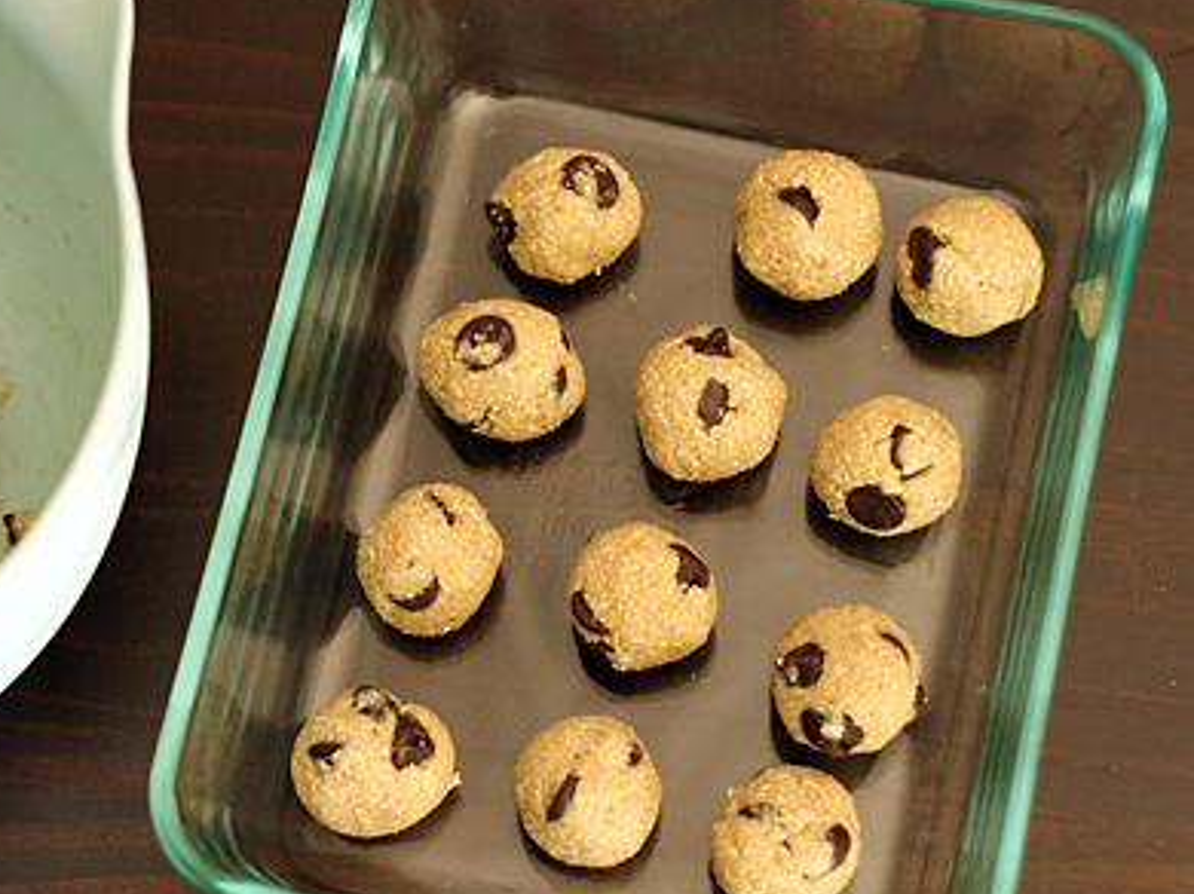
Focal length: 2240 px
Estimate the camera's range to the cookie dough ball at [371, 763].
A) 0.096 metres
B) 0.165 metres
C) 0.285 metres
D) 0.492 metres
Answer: D
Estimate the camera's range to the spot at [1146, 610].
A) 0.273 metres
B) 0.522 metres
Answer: B
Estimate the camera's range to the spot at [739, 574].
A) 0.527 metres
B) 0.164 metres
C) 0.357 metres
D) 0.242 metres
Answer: A
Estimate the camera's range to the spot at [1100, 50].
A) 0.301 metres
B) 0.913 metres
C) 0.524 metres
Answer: C
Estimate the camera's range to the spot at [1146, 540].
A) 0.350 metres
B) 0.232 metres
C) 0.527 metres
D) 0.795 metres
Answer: C
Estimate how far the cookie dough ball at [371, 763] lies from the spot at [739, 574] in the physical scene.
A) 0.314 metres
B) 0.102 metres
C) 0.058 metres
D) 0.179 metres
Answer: B
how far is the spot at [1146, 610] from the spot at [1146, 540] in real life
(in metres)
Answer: 0.017 metres
